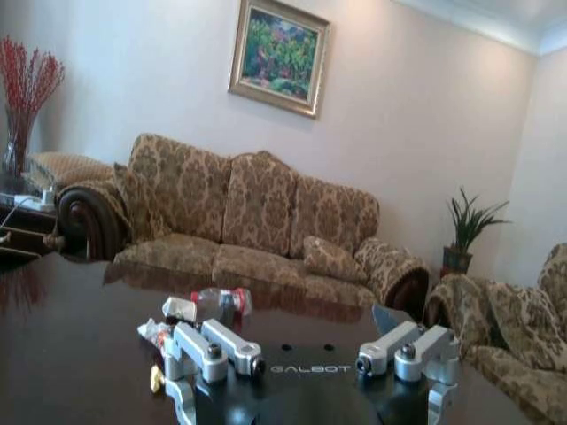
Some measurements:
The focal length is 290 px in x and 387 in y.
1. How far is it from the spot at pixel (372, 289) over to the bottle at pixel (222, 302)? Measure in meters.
around 1.33 m
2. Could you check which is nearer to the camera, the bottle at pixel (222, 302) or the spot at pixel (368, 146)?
the bottle at pixel (222, 302)
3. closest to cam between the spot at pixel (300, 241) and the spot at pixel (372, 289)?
the spot at pixel (372, 289)
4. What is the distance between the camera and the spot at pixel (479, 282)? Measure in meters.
around 1.77 m
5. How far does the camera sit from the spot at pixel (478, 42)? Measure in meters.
around 2.96 m
